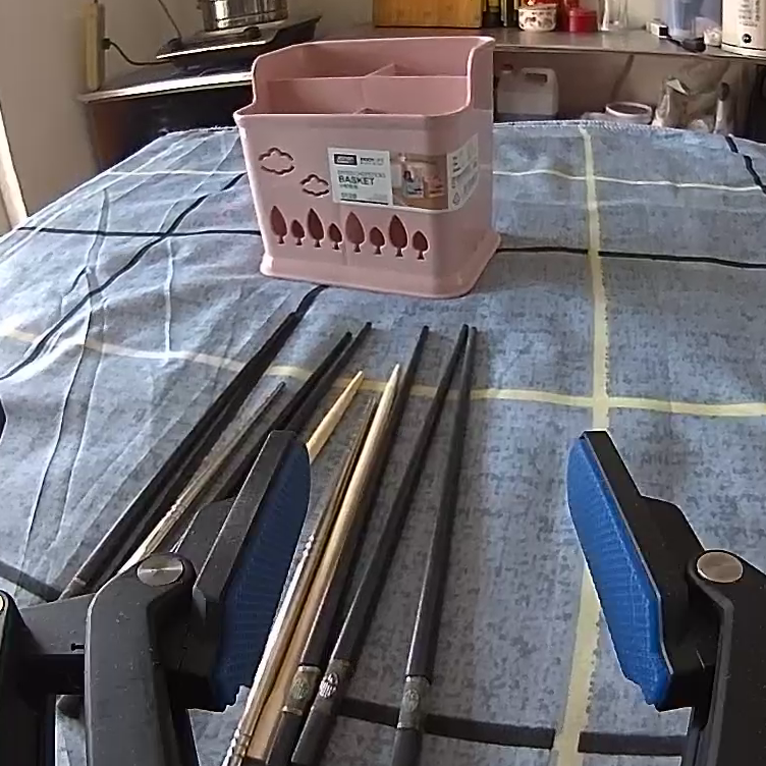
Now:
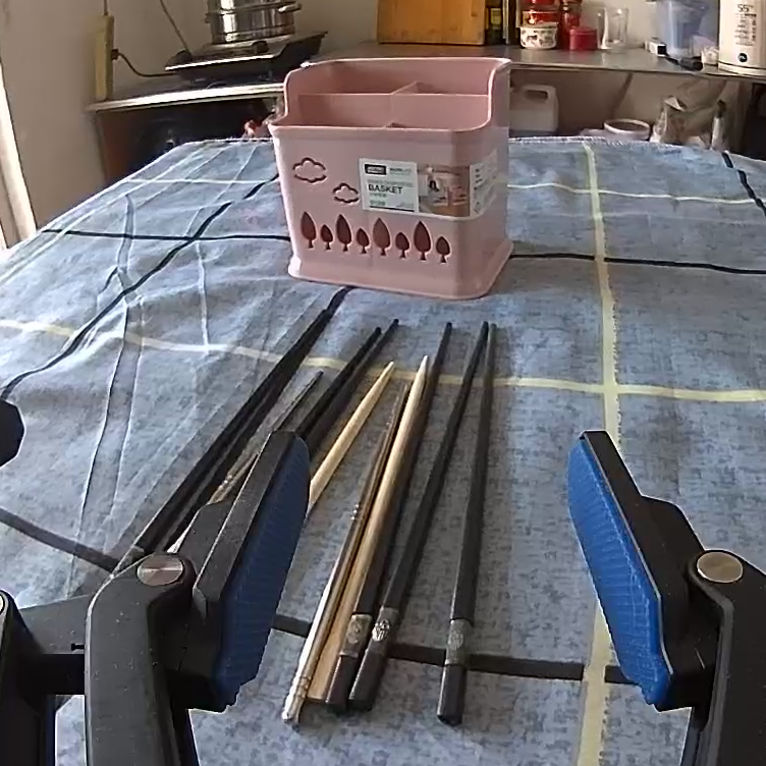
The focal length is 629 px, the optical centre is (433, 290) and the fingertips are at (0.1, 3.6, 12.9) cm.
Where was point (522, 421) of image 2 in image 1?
[498, 440]
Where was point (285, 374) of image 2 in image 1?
[246, 384]
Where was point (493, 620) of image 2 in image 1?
[454, 676]
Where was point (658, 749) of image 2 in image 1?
out of view
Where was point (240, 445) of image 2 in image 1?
[195, 464]
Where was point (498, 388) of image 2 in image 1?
[474, 401]
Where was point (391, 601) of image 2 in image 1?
[342, 652]
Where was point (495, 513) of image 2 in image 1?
[463, 550]
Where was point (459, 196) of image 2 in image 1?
[436, 186]
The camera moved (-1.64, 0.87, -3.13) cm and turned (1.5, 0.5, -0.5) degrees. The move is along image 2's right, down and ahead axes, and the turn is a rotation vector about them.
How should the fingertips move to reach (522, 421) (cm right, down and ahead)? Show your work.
Same point in image 1: (498, 440)
Lens distortion: small
With the camera's turn undone = (498, 440) rotated by (-1.5, -0.5, 0.5) degrees = (491, 458)
Shift in y = 458 - 421 = 37 px
Pixels from centre = 458 - 290 = 168 px
Depth = (focal length * move down - pixels from centre * move ahead) / shift = (629 * 0.87 - 168 * (-3.13)) / 37 = (547.23 - (-525.84)) / 37 = 1073.07 / 37 = 29.0 cm
Right of the camera = (x - centre x) * depth / focal length = (522 - 433) * 29.0 / 629 = 4.1 cm
Down from the camera = (y - centre y) * depth / focal length = (421 - 290) * 29.0 / 629 = 6.0 cm
Offset = (right, down, depth) - fingertips = (4.1, 6.0, 29.0) - (0.1, 3.6, 12.9) = (4.0, 2.4, 16.1) cm
Is that point where the fingertips would close? no
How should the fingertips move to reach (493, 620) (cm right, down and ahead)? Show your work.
Same point in image 1: (454, 676)
Lens distortion: too large to triangulate
Depth ~ 19.2 cm
Right of the camera ~ 2.0 cm
Down from the camera ~ 11.2 cm
Offset = (right, down, depth) - fingertips = (2.0, 11.2, 19.2) - (0.1, 3.6, 12.9) = (1.9, 7.6, 6.3) cm
Is that point where the fingertips would close? no
